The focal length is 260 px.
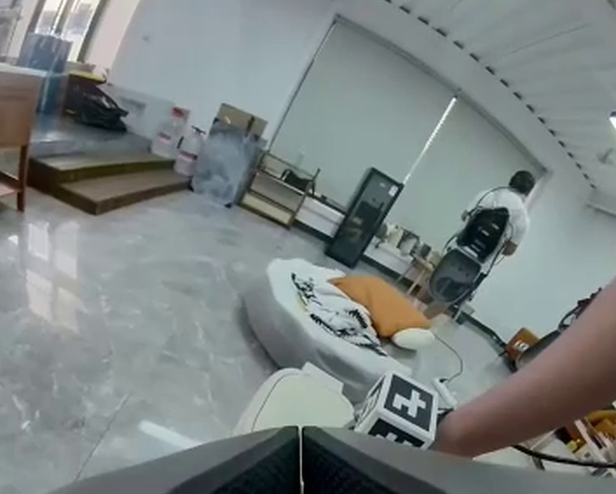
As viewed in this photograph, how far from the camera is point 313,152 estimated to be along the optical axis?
3.342 m

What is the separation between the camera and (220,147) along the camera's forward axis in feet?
8.566

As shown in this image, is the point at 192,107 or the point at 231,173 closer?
the point at 231,173

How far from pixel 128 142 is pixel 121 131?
1.652 ft

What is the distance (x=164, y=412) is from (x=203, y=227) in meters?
1.588

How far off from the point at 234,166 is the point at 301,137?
1046 mm

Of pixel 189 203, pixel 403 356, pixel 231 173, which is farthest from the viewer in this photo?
pixel 231 173

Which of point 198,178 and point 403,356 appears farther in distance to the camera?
point 198,178

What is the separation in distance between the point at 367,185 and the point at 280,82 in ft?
5.247

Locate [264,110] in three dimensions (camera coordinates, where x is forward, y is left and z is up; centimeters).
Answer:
(304.4, 50.0, 162.5)

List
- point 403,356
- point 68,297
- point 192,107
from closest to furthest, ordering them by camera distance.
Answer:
point 68,297
point 403,356
point 192,107

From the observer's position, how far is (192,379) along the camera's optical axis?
79.8 centimetres

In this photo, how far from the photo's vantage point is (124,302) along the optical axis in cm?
95.4

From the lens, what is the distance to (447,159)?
3299 millimetres

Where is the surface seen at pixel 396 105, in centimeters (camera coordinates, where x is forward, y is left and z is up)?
(314.7, -109.2, 179.2)

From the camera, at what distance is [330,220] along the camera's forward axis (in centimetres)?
344.1

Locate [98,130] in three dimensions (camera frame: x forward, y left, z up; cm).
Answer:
(238.7, 222.0, 137.1)

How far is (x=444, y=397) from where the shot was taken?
4.786 feet

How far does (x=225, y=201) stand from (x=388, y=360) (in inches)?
92.68

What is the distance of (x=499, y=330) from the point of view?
3798 millimetres

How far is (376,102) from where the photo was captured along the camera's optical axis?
3.151 meters

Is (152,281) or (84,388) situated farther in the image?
(152,281)

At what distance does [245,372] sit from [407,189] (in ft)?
10.534
